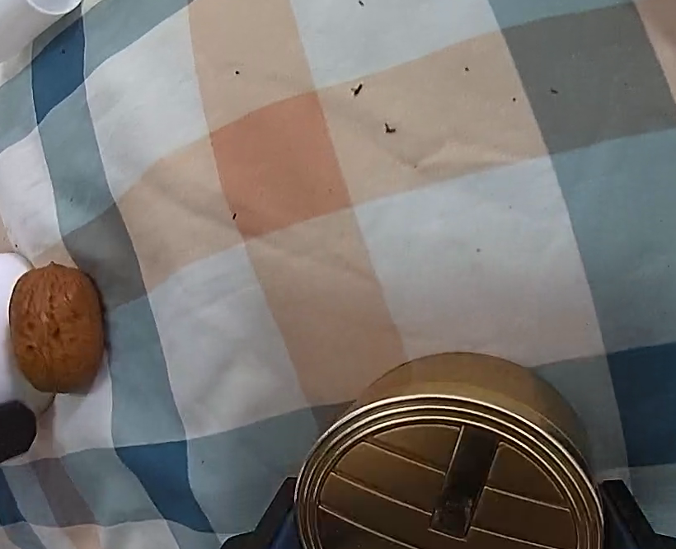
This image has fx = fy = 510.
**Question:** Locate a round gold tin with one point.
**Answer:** (457,498)

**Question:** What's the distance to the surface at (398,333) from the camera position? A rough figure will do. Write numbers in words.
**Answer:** fourteen centimetres

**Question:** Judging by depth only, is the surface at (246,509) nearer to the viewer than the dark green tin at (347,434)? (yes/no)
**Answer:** not in view

